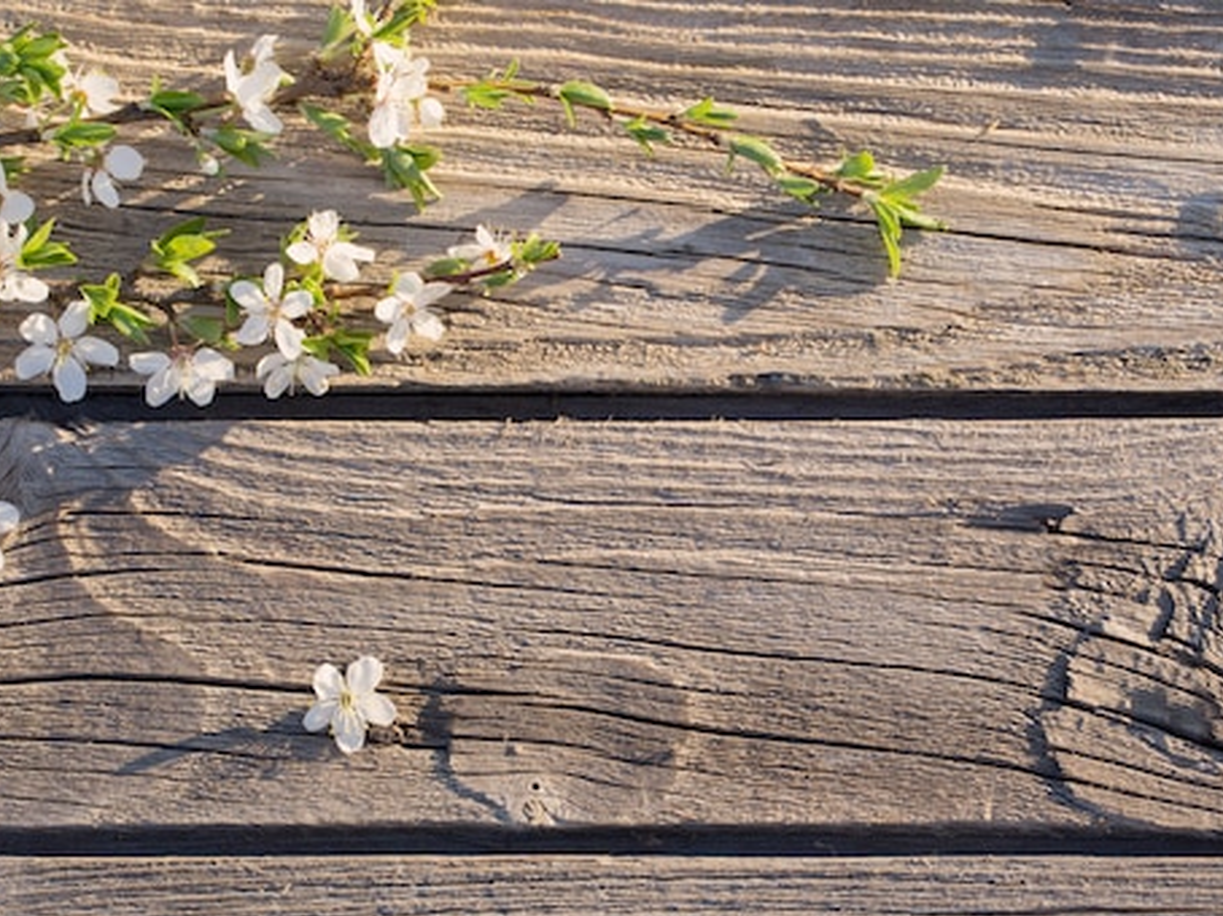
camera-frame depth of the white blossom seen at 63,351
56.5 centimeters.
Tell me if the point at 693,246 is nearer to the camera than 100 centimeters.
Yes.
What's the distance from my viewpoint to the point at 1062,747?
58.4 centimeters.
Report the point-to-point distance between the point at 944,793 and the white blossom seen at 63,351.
24.3 centimeters.
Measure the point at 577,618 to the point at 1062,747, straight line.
12.6 centimeters.
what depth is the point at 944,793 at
58.4 centimeters.
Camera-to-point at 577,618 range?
58.5 centimeters.
